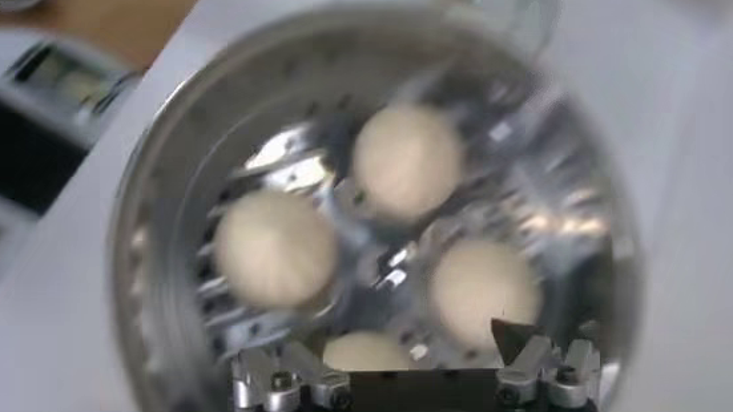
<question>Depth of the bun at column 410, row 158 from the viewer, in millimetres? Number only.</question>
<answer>269</answer>
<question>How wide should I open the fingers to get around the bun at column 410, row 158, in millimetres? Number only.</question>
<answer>72</answer>
